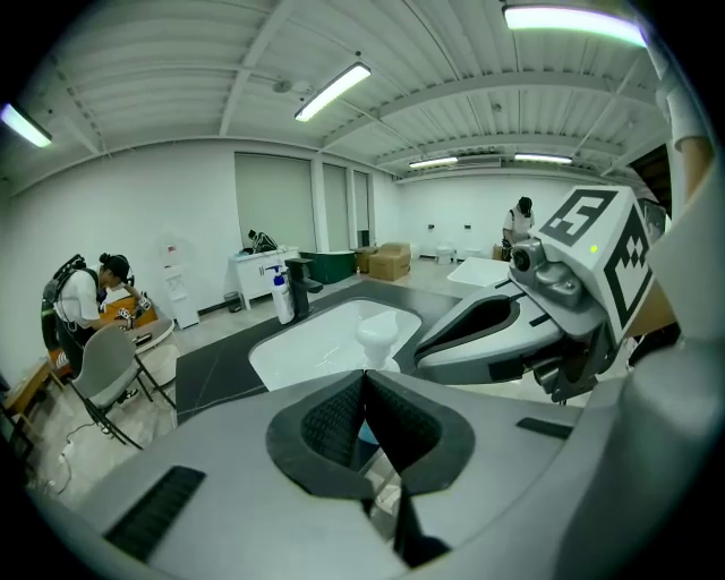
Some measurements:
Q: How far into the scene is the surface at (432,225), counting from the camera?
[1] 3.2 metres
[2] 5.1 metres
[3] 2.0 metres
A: 2
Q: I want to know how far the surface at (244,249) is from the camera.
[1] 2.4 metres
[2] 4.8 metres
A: 1
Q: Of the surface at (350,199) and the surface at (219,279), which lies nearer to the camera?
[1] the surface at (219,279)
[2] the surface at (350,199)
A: 1
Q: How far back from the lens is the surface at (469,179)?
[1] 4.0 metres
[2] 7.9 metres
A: 1
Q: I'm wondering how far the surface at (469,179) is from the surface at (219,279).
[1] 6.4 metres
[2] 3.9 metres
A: 1
